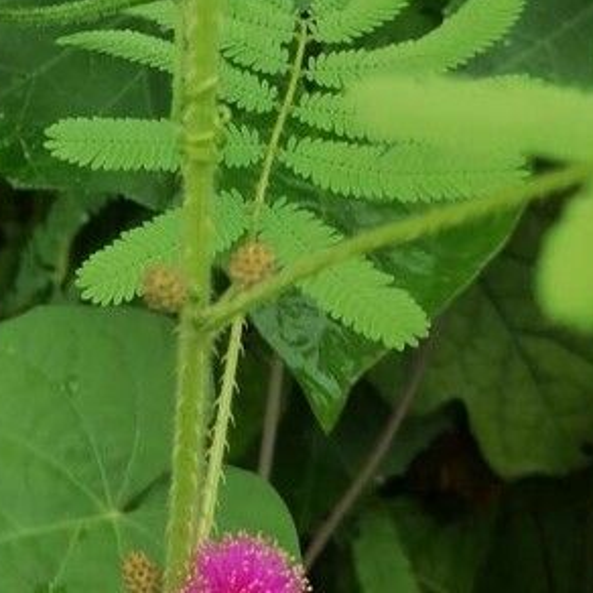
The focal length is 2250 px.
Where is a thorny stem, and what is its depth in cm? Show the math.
Pixel: (240, 323)
Edge pixels: (200, 539), (301, 23)
Size in the image = √((301 - 200)² + (539 - 23)²) = 526 px
Physical size ≈ 12.0 cm
Distance from the camera = focal length × physical size / size in the image = 2250 × 12.0 / 526 = 51.3 cm
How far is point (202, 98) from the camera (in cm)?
46.1
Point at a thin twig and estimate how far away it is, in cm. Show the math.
Pixel: (372, 457)
Edge pixels: (307, 567), (431, 342)
Size in the image = √((431 - 307)² + (567 - 342)²) = 257 px
Physical size ≈ 7.7 cm
Distance from the camera = focal length × physical size / size in the image = 2250 × 7.7 / 257 = 67.4 cm
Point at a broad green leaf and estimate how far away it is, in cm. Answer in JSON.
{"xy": [11, 462], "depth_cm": 58.9}
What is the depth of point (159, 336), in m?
0.617
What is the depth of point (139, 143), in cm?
51.0
